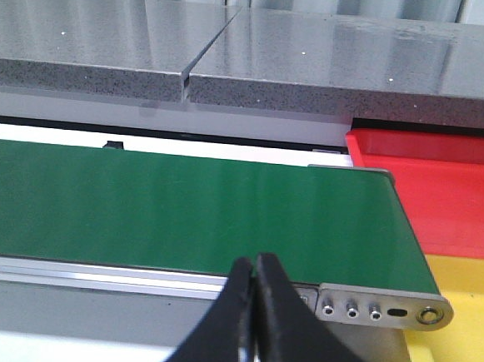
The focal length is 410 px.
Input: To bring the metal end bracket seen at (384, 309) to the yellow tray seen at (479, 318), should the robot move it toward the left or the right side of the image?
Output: right
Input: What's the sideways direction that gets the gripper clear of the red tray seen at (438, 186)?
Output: left
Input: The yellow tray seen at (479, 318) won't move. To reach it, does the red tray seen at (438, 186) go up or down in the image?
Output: down
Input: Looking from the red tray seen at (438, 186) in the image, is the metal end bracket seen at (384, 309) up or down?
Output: down
